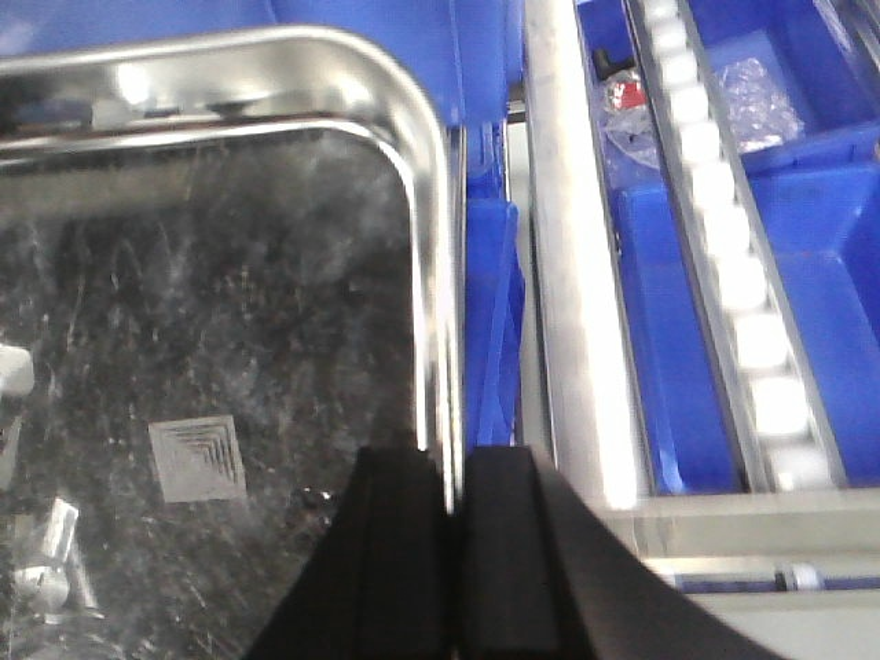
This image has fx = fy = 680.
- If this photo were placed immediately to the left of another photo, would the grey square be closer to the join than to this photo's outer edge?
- no
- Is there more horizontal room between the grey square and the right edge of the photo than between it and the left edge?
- yes
